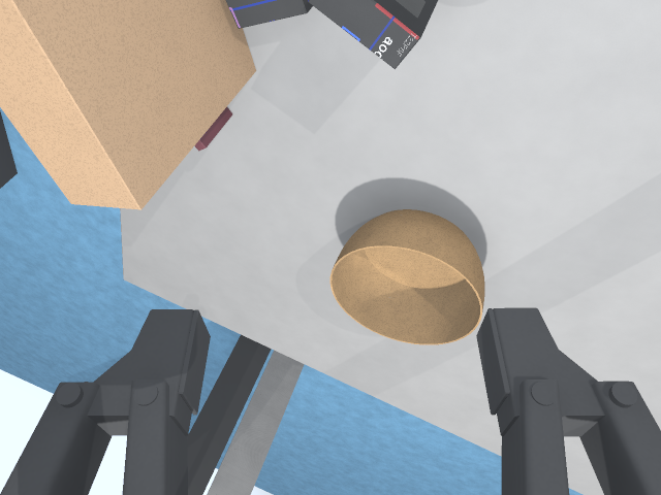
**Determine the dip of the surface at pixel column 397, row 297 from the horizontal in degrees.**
69

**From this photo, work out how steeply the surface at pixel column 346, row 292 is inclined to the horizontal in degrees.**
86

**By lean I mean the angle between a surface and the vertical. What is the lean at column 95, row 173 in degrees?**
90

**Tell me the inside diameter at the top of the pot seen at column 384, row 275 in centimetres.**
16.1

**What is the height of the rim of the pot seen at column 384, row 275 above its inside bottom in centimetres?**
7.0

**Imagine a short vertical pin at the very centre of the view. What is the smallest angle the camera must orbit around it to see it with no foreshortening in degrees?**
39

